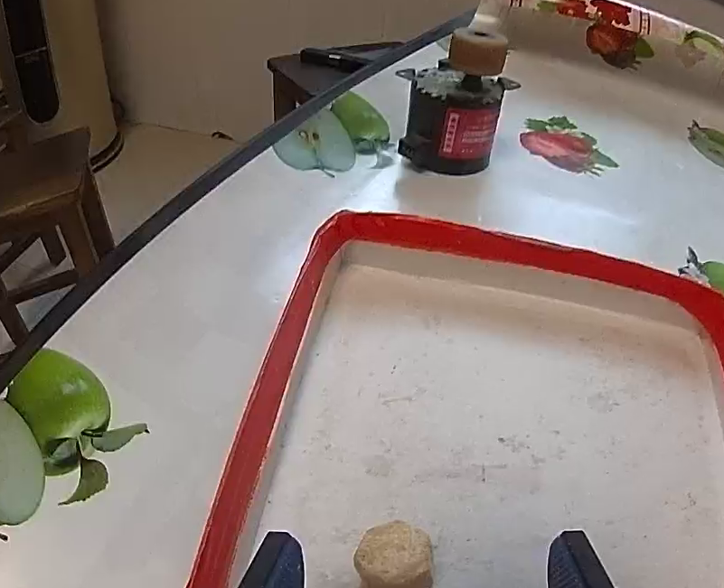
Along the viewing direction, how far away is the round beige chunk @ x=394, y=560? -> I'd estimate 153 mm.
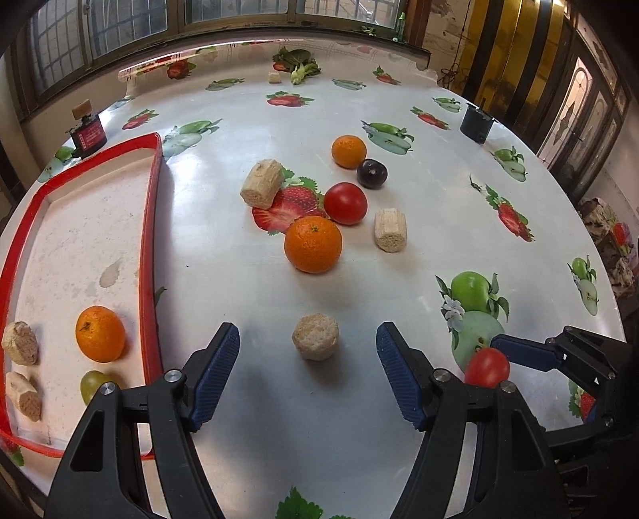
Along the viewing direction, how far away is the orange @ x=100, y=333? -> I'd estimate 96 mm.
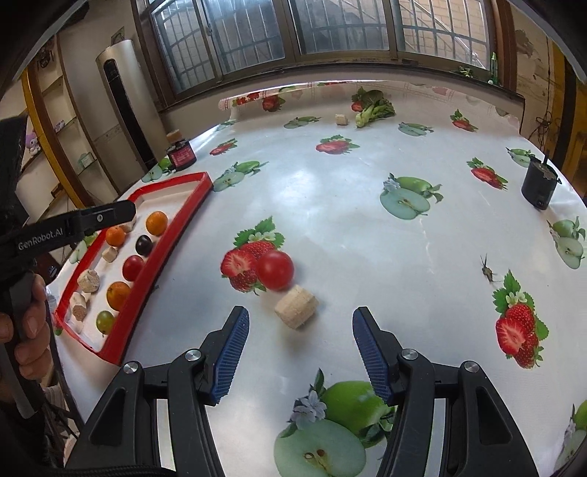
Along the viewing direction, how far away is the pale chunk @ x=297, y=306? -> I'd estimate 154 mm.
